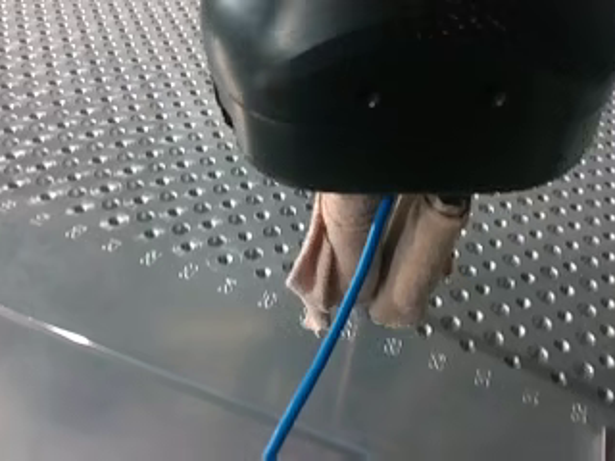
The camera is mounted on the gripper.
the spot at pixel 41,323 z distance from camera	24.2 cm.
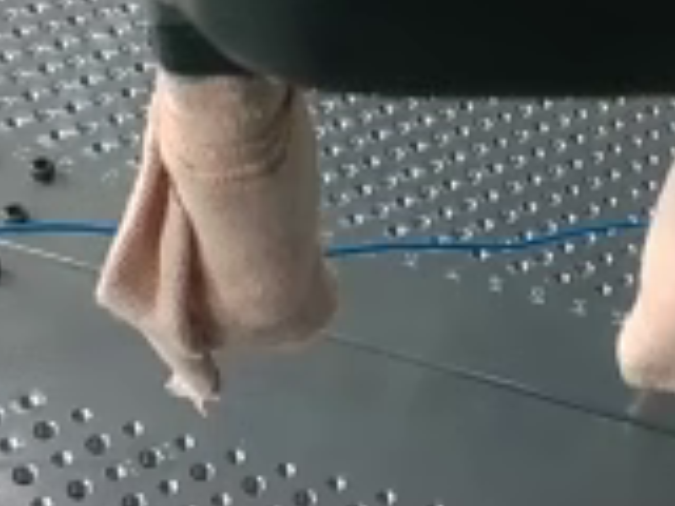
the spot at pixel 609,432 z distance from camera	53.4 cm.
